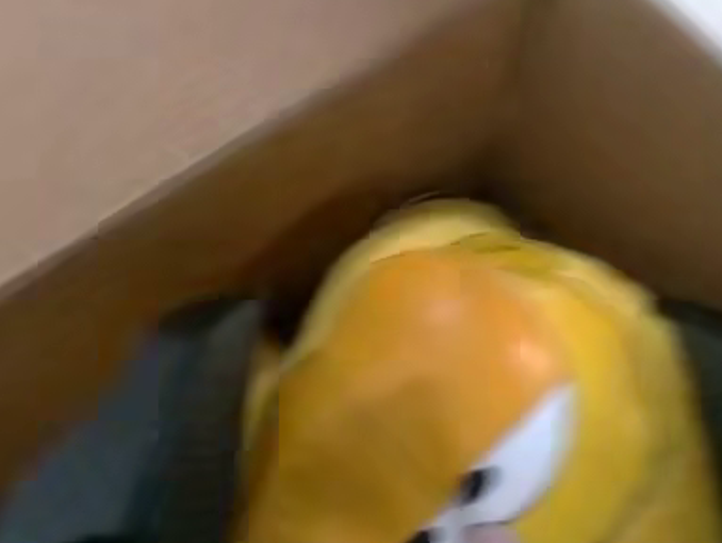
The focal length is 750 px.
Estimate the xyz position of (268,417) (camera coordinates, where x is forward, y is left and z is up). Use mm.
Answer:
(92, 11, -18)

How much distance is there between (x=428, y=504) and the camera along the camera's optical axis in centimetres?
8.3

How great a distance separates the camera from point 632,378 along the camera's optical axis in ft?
0.299

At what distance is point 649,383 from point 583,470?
15 mm

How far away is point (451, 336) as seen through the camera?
0.282ft

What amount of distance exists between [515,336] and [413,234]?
20 mm

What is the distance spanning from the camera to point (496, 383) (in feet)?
0.276

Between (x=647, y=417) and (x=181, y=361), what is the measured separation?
5.5 cm

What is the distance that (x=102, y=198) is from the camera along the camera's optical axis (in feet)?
0.261

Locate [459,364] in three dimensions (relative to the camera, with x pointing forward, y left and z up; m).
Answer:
(0.085, -0.011, -0.011)

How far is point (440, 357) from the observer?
0.085m

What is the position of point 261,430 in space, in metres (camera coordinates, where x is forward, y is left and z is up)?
(0.092, 0.012, -0.020)

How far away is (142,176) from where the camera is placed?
80mm

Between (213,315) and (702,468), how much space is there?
5.9 centimetres

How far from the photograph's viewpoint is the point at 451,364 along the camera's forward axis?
0.085 meters

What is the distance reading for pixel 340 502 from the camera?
0.279ft
